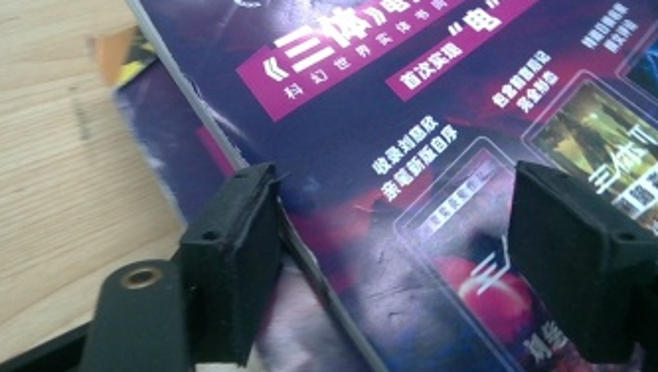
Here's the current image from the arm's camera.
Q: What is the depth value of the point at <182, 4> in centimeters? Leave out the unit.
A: 13.8
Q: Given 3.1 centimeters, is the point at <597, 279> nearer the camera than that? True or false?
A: False.
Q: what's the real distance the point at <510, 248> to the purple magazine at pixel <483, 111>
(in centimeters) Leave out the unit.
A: 4.5
